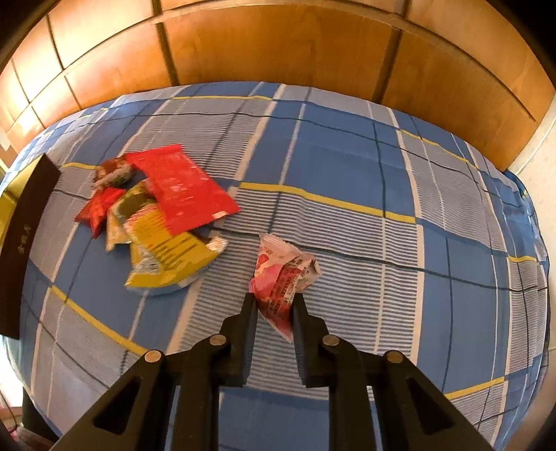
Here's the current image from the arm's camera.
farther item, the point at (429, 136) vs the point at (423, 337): point at (429, 136)
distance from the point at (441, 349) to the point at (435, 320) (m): 0.03
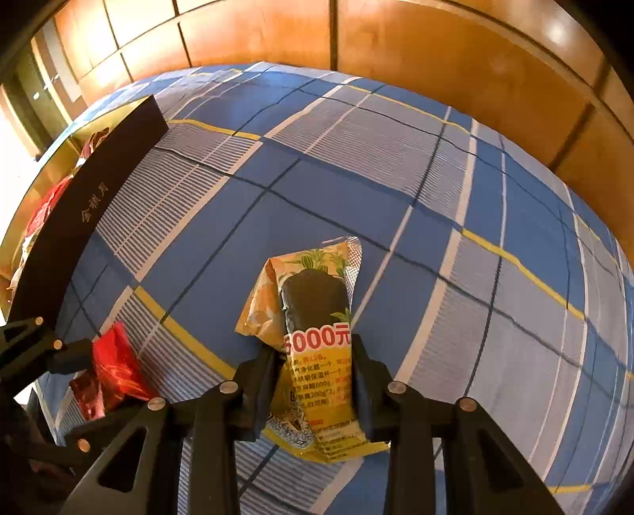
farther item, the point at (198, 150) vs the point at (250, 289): point at (198, 150)
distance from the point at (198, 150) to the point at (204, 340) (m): 0.17
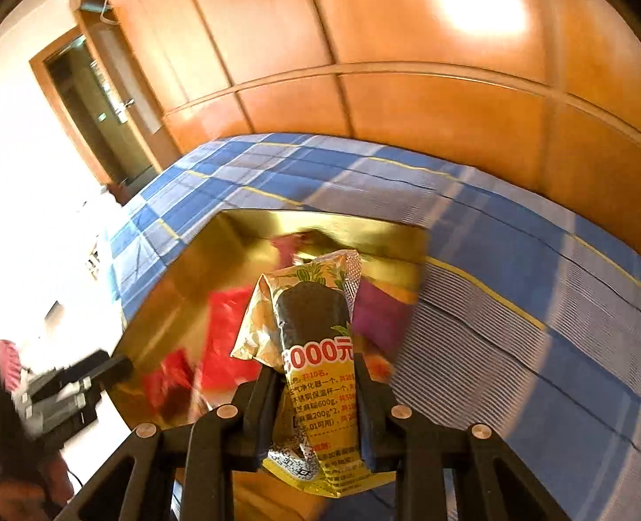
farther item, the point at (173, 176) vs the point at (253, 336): point at (173, 176)
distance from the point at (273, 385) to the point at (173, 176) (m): 0.81
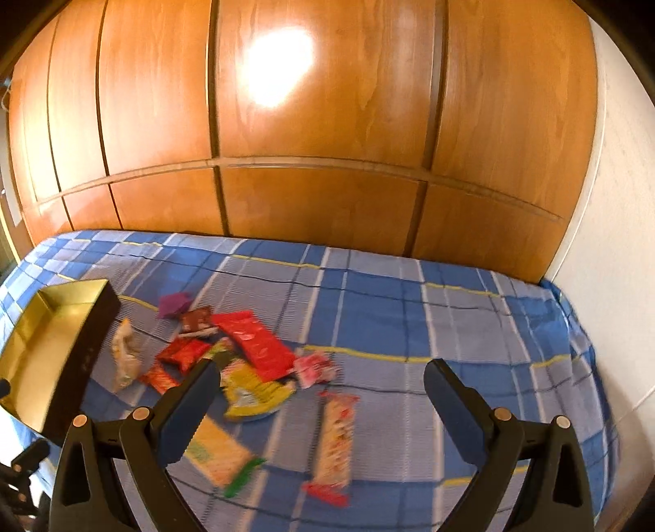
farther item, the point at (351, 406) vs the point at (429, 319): point at (429, 319)
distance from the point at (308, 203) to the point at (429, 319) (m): 0.29
